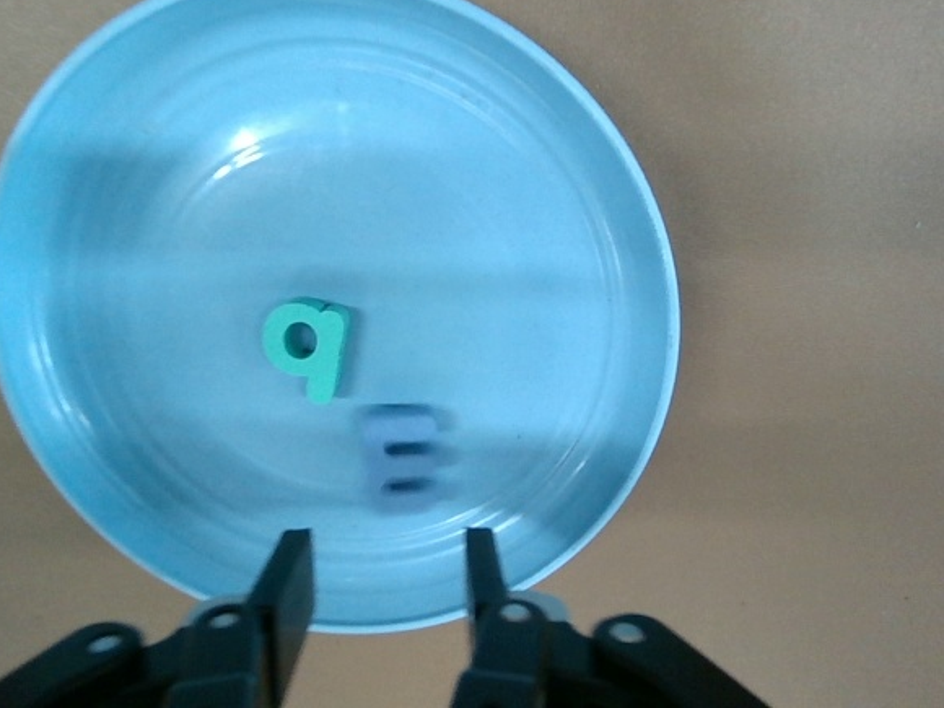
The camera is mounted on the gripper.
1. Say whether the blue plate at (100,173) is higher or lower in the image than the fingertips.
higher
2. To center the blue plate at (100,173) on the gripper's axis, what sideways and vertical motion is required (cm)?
left: 8.3; up: 10.4
